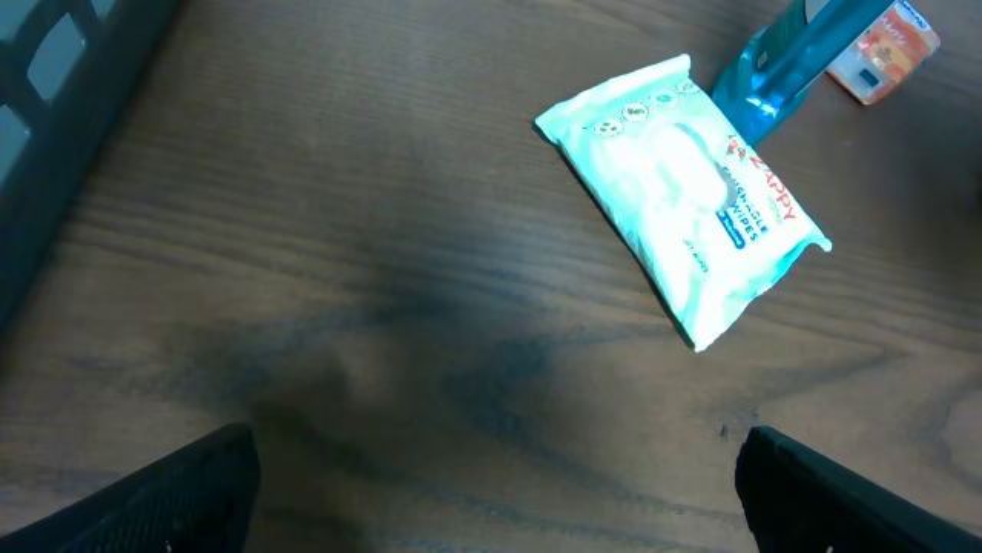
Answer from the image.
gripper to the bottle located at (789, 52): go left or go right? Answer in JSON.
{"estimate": "right"}
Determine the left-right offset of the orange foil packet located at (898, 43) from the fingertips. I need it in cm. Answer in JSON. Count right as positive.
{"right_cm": 24.2}
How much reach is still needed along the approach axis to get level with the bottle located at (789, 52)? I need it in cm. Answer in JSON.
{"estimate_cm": 18.0}
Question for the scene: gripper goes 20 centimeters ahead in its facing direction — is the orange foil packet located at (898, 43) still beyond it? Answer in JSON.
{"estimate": true}
